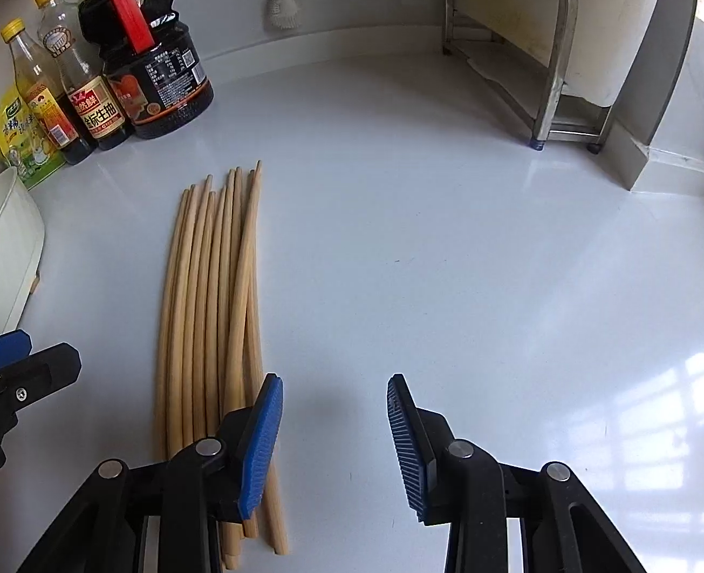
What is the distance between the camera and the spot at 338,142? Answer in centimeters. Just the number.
23.9
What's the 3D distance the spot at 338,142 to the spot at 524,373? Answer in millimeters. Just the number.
203
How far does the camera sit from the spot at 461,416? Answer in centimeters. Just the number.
13.6
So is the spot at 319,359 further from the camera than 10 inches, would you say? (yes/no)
no
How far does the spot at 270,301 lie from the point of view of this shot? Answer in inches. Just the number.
6.8
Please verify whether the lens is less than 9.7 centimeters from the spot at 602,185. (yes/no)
no
